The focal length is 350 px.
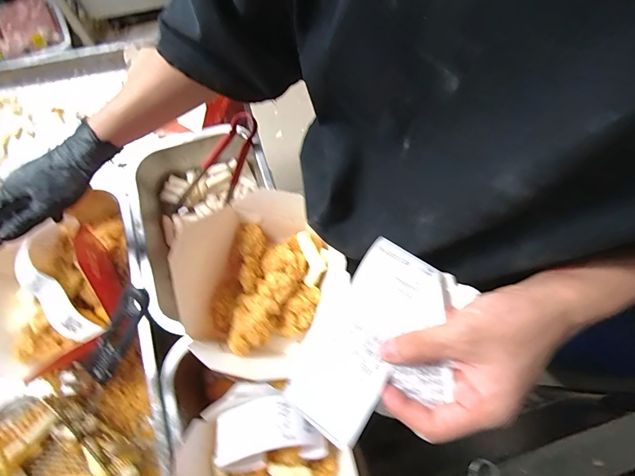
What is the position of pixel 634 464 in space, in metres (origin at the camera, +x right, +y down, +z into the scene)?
(0.452, 0.323, 0.500)

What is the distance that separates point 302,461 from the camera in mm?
447

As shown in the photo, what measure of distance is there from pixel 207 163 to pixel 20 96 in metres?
0.529

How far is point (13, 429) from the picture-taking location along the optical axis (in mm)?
490

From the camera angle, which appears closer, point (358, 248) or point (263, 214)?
point (358, 248)

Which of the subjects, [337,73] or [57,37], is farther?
[57,37]

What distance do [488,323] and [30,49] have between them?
2.240 meters

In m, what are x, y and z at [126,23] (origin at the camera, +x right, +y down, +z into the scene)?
(-0.973, -1.089, 1.783)

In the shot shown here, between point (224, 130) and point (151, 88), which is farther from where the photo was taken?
point (224, 130)

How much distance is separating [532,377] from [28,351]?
59.5 centimetres

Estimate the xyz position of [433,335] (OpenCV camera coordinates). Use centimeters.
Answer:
(8.0, 6.6, 23.9)

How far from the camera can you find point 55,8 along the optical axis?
5.187 ft

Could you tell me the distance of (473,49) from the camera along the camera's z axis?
19.4 cm

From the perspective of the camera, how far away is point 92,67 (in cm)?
77.8

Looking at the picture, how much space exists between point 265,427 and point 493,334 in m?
0.310

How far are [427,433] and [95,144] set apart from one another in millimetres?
424

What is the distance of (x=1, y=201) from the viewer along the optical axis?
0.379m

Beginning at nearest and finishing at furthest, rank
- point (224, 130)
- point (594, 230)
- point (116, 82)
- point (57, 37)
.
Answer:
1. point (594, 230)
2. point (224, 130)
3. point (116, 82)
4. point (57, 37)

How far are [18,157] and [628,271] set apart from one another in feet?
3.367

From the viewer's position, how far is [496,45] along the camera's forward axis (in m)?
0.185

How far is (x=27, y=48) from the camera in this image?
1632 mm

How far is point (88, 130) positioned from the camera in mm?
385

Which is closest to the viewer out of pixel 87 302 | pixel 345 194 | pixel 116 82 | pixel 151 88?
pixel 345 194
